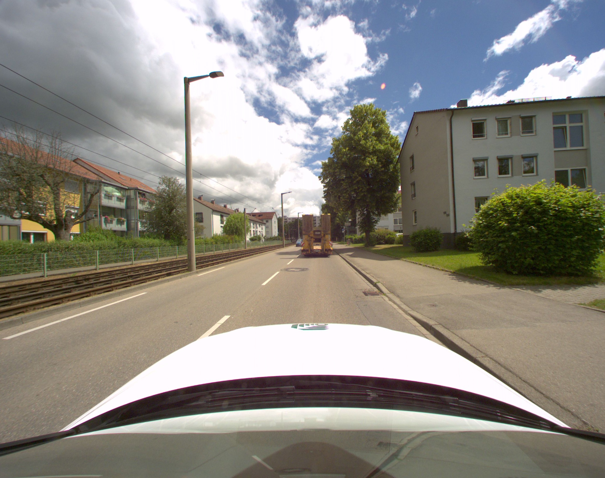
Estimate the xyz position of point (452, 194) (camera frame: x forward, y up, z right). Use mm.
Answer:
(15156, 2877, 9785)

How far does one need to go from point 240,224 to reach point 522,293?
48.8 meters

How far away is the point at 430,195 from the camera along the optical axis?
17.9 meters

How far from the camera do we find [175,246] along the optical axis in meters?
24.4

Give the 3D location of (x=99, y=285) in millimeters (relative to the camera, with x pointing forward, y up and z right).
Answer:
(9012, -1873, -8241)

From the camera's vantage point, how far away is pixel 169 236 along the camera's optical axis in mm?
25482

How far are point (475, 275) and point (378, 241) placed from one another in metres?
25.1

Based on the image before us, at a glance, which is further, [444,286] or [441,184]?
[441,184]

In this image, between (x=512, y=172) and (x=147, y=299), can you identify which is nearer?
(x=147, y=299)

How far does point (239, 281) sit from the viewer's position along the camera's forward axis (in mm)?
8213

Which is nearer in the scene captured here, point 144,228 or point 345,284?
point 345,284

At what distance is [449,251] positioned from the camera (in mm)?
14054

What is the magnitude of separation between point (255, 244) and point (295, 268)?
3649 cm

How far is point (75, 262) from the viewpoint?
14436 mm

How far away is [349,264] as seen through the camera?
12.9 m

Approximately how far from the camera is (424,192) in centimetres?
1908

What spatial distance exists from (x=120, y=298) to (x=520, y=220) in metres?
11.0

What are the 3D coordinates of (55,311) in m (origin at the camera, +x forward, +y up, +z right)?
(4.75, -1.53, -5.26)

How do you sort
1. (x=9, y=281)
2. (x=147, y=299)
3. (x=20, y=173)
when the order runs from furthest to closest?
(x=20, y=173), (x=9, y=281), (x=147, y=299)

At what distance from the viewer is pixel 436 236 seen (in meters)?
14.8

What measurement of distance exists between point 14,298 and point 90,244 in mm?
11156

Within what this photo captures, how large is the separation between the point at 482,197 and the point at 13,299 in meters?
22.5

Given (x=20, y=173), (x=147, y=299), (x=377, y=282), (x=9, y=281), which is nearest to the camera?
(x=147, y=299)
